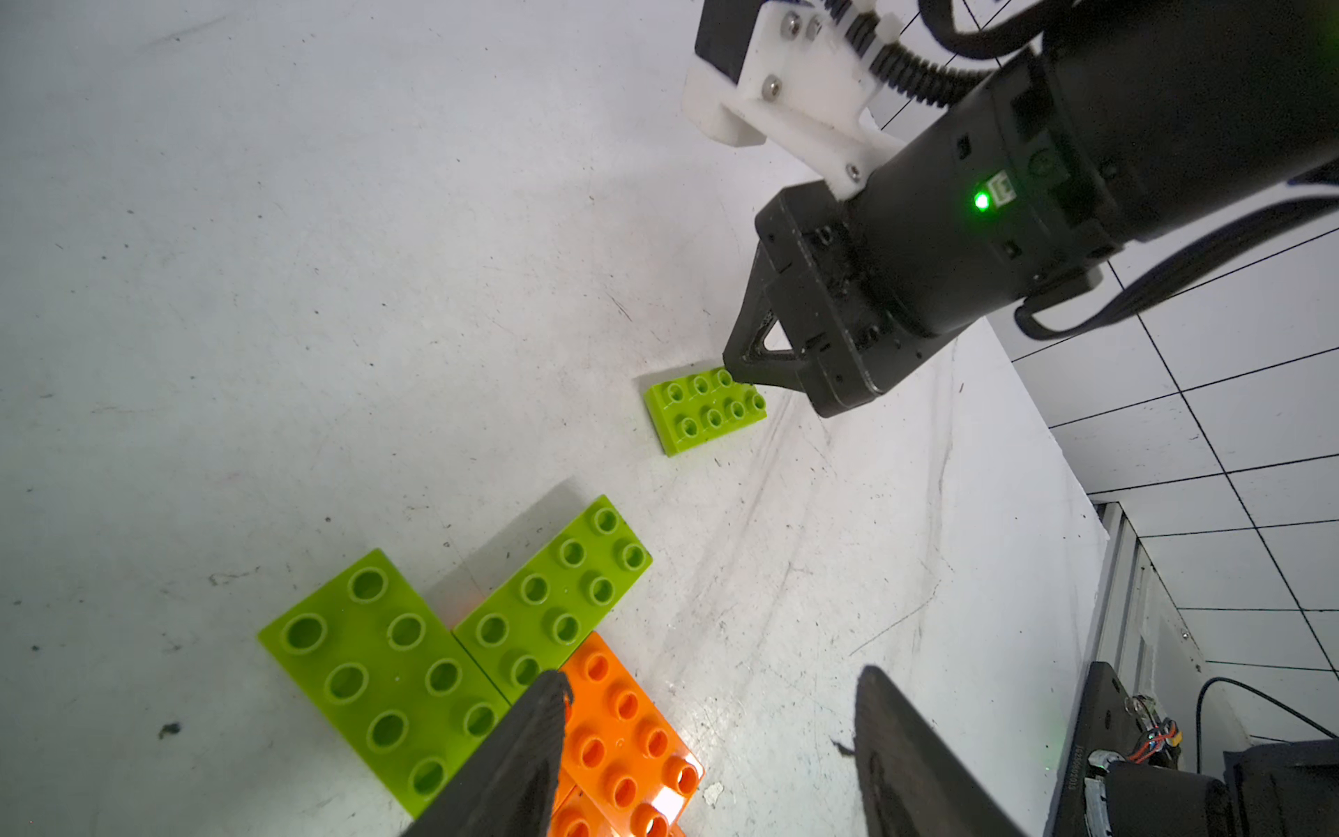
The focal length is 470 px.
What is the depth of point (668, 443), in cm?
21.3
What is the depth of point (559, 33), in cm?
26.1
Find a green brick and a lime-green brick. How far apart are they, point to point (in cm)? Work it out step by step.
Green brick: pixel (374, 658), depth: about 12.7 cm
Lime-green brick: pixel (704, 405), depth: about 22.7 cm
Offset in the image plane: about 11.5 cm
Depth offset = 22.7 - 12.7 = 10.0 cm
Distance = sqrt(offset in the image plane^2 + depth offset^2) = sqrt(11.5^2 + 10.0^2) = 15.2 cm
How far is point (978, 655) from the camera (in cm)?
29.6
